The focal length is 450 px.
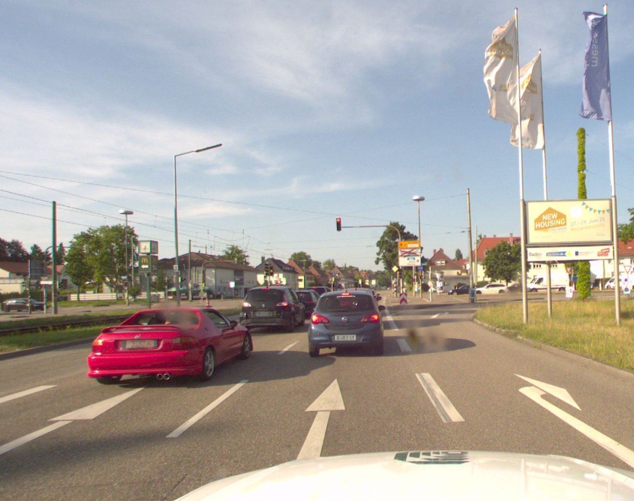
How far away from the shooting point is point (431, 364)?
8.59 meters

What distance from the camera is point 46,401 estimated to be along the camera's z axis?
23.6 ft

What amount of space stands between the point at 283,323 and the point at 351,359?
6.69 m

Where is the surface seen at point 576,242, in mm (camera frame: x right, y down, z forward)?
(8967, -313, 14089)

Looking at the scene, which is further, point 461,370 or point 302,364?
point 302,364

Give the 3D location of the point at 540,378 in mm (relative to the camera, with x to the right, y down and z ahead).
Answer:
(3672, 2088, 6736)

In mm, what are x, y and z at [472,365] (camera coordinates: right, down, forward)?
(3001, 2198, 8178)

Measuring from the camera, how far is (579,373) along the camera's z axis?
7018 millimetres

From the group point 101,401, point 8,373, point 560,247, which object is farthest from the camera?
point 560,247

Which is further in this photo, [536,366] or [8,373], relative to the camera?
[8,373]

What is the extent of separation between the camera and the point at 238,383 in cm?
768

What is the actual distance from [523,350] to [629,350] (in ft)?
7.72

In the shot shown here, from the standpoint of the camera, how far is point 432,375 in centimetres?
749

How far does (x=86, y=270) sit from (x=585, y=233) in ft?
282

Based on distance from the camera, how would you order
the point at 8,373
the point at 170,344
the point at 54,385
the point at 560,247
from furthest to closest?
the point at 560,247, the point at 8,373, the point at 54,385, the point at 170,344

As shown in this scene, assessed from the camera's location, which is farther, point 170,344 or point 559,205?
point 559,205

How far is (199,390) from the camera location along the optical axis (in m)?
7.34

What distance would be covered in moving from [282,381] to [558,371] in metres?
4.82

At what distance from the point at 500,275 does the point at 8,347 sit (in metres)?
72.6

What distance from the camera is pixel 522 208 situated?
47.9 ft

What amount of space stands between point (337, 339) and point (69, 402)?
477 cm

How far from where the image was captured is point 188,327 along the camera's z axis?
823 centimetres

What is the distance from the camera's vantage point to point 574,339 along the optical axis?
9.79 meters
